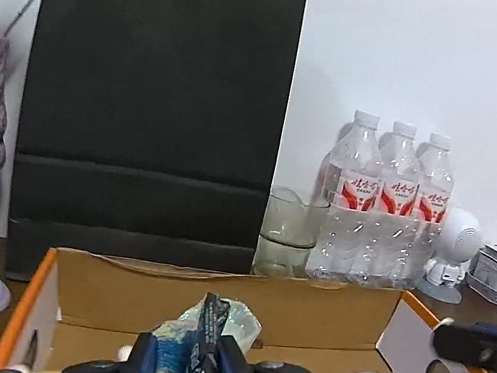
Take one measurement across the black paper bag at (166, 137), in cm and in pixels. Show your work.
Physical span ~ 24.5 cm
Opposite edges: (19, 112), (277, 156)
Span in the image = sqrt((277 - 19)**2 + (156 - 112)**2) = 262 px
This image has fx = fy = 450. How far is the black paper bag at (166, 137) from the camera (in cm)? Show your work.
Depth = focal length * physical span / span in the image = 450 * 24.5 / 262 = 42.1 cm
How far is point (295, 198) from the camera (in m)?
0.56
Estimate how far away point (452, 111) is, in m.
0.54
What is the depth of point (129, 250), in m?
0.44
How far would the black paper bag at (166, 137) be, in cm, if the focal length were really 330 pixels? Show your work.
Depth = focal length * physical span / span in the image = 330 * 24.5 / 262 = 30.9 cm
